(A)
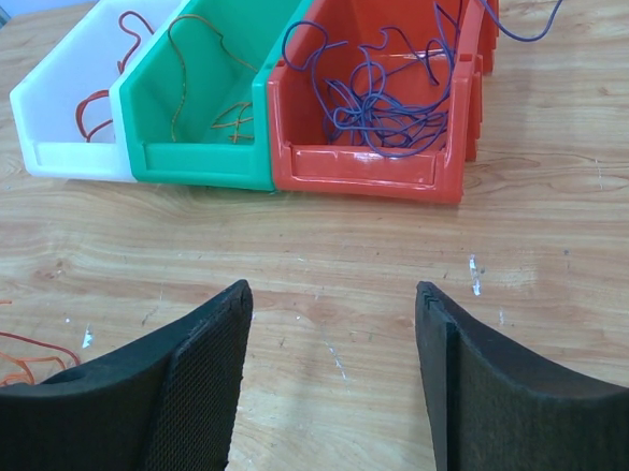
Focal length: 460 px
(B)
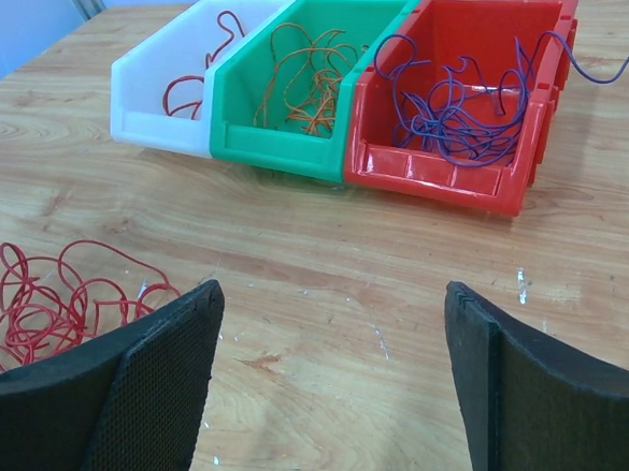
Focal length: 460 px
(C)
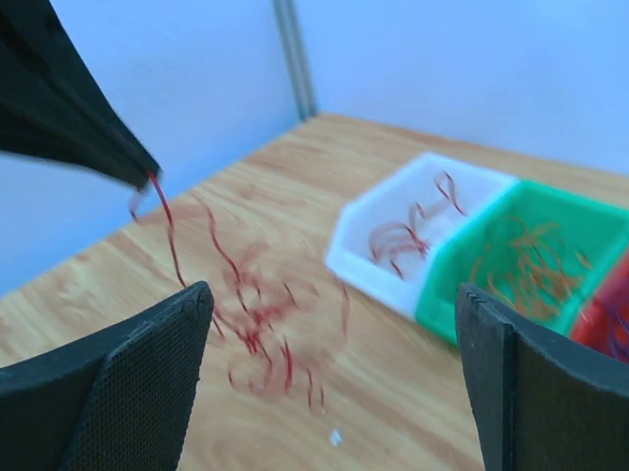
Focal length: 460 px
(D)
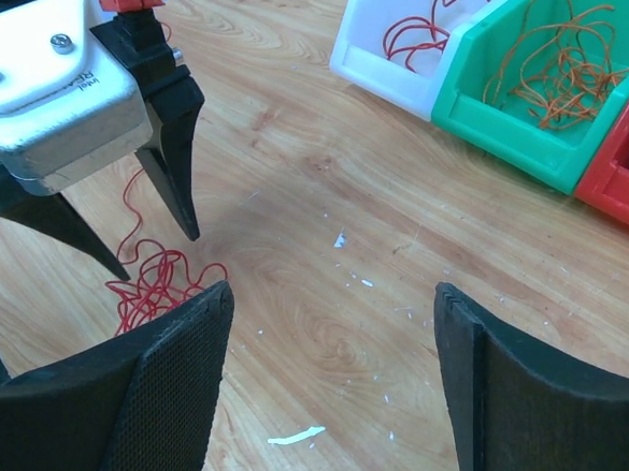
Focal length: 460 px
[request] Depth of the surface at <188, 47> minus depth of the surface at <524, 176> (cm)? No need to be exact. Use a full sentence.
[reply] The surface at <188, 47> is more remote from the camera than the surface at <524, 176> by 22 cm.
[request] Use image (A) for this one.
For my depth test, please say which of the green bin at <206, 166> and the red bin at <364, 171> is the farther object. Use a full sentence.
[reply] When the green bin at <206, 166> and the red bin at <364, 171> are compared by camera distance, the farther is the green bin.
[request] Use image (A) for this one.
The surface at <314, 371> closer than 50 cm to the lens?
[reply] Yes.
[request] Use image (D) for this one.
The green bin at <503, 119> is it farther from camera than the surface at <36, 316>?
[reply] No.
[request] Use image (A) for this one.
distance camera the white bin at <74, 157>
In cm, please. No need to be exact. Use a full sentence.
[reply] The white bin at <74, 157> is at a depth of 38 cm.
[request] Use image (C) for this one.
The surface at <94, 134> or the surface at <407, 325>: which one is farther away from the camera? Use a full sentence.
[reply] Of the surface at <94, 134> and the surface at <407, 325>, the one sitting further away is the surface at <407, 325>.
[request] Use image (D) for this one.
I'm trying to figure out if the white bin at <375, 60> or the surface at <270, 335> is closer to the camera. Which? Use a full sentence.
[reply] Of the white bin at <375, 60> and the surface at <270, 335>, the lower depth value goes to the surface at <270, 335>.
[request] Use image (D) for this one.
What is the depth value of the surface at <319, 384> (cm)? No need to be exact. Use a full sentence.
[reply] The photo places the surface at <319, 384> at a depth of 28 cm.
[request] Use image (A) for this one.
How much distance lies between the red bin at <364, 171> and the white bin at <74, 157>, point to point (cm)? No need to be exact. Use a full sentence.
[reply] The Euclidean distance from the red bin at <364, 171> to the white bin at <74, 157> measures 25 cm.
